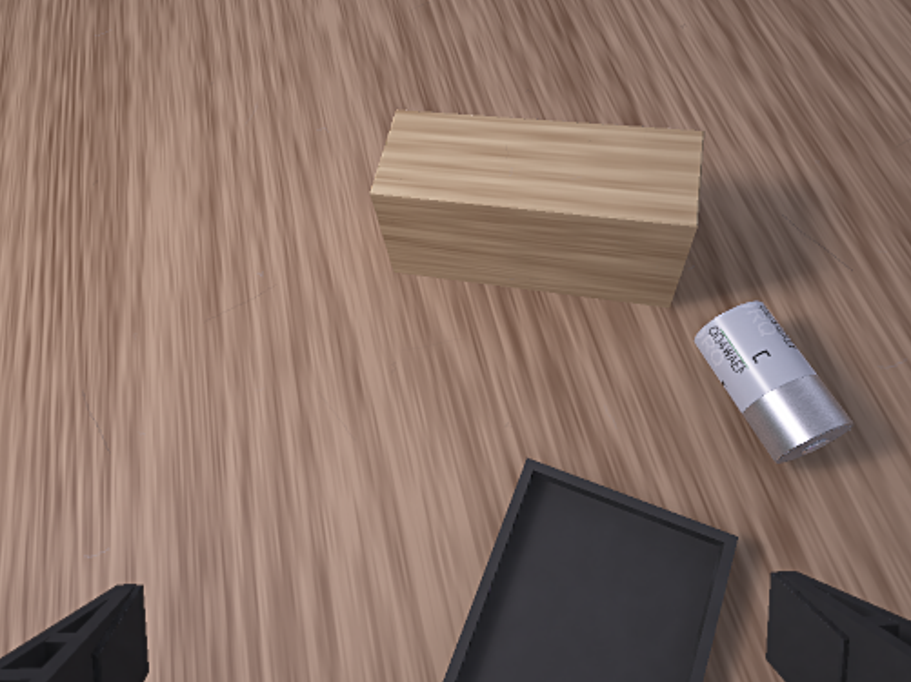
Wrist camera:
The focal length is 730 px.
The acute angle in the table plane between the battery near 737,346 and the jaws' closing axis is 71°.
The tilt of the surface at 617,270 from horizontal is 90°.
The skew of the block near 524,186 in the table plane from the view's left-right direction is 12°.
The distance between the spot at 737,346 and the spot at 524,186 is 0.111 m.
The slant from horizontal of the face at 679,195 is 0°.
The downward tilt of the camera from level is 64°.
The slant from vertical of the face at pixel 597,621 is 90°.
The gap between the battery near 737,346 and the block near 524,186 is 0.024 m.
